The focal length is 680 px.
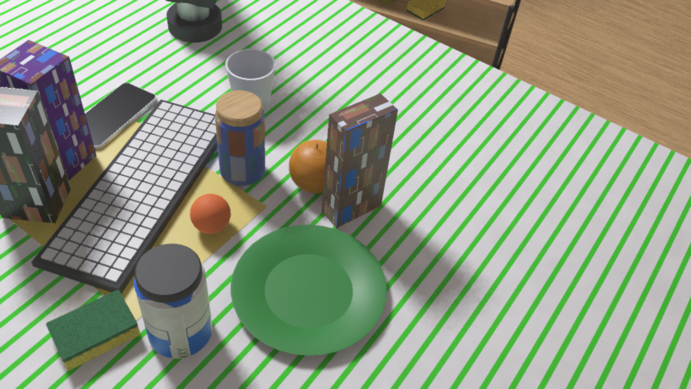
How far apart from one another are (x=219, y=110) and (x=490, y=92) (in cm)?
53.2

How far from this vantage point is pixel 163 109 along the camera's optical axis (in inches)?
43.94

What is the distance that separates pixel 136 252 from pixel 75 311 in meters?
0.116

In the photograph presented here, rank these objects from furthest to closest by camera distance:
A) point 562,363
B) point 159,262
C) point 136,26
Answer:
point 136,26, point 562,363, point 159,262

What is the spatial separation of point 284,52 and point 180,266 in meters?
0.615

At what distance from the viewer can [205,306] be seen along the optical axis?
2.639ft

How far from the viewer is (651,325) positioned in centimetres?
92.9

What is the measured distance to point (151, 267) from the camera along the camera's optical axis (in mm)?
765

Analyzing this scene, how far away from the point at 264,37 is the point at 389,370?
2.337 ft

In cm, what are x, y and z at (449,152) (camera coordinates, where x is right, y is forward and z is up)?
(17.1, 112.5, 6.9)

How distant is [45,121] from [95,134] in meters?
0.178

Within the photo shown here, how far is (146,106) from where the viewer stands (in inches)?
44.53

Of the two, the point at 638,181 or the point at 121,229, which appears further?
the point at 638,181

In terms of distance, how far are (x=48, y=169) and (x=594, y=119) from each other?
89.6cm

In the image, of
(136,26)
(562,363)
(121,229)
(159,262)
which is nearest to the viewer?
(159,262)

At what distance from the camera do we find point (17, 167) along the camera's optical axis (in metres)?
0.882

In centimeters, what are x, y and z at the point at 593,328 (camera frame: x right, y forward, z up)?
(33.4, 91.9, -18.0)

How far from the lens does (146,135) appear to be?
1.073m

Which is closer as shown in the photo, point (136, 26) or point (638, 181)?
point (638, 181)

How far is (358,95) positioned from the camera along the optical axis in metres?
1.205

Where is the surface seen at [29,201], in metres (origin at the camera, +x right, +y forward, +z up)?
(-0.432, 0.933, -0.010)

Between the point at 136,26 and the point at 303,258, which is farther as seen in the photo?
the point at 136,26

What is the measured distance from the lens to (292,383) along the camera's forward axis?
0.833 m
